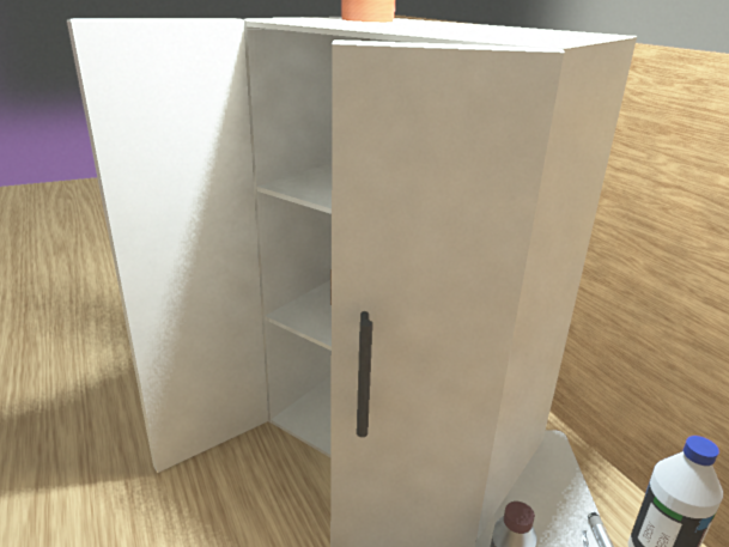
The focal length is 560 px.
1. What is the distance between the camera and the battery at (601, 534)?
25.7 in
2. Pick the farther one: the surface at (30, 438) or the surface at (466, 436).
the surface at (30, 438)
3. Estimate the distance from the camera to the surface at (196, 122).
23.5 in
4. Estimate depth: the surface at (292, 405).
33.7 in
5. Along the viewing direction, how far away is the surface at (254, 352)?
30.0 in
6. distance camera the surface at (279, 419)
32.5 in
